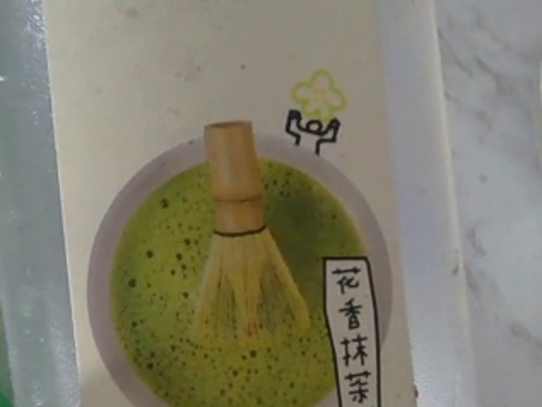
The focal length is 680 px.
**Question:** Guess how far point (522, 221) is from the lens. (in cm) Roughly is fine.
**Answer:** In this image, the depth of point (522, 221) is roughly 35 cm.

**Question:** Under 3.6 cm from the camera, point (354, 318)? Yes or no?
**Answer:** no

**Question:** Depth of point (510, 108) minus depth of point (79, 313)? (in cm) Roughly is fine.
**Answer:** Relative to the camera, point (510, 108) is deeper than point (79, 313) by 31 cm.

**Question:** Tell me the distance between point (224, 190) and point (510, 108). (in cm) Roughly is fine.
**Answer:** In the real scene, point (224, 190) and point (510, 108) are separated by 34 cm, point to point.

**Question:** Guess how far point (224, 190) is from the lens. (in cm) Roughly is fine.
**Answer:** The depth of point (224, 190) is 7 cm.

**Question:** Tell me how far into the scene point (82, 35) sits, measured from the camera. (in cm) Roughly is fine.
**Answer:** The z-distance from the camera to point (82, 35) is 7 cm.

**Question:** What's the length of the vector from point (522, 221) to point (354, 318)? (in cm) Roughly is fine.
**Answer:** Point (522, 221) and point (354, 318) are 31 cm apart.

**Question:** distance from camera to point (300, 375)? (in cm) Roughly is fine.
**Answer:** Point (300, 375) appears at a camera distance of 7 cm.

